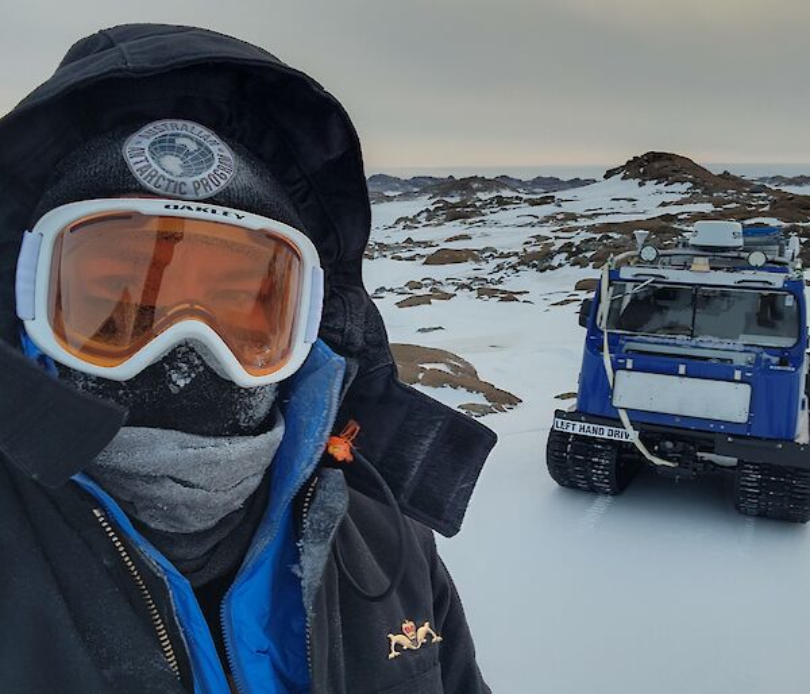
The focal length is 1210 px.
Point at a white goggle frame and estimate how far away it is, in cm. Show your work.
Pixel: (182, 330)
Edge pixels: (18, 273), (320, 308)
Size in pixels = √((320 − 18)² + (308 − 273)²) = 304 px
Real size ≈ 18.9 cm
Depth = focal length × real size ÷ size in pixels = 1210 × 18.9 ÷ 304 = 75.2 cm
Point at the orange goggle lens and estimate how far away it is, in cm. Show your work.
Pixel: (173, 288)
Edge pixels: (51, 280), (300, 293)
Size in pixels = √((300 − 51)² + (293 − 280)²) = 249 px
Real size ≈ 15.8 cm
Depth = focal length × real size ÷ size in pixels = 1210 × 15.8 ÷ 249 = 76.8 cm
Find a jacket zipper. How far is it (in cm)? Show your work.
Pixel: (304, 524)
Edge pixels: (309, 675), (312, 478)
Size in pixels = √((312 − 309)² + (675 − 478)²) = 197 px
Real size ≈ 12.9 cm
Depth = focal length × real size ÷ size in pixels = 1210 × 12.9 ÷ 197 = 79.2 cm
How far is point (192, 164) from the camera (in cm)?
76.7
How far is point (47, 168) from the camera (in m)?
0.76
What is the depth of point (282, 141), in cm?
84.7
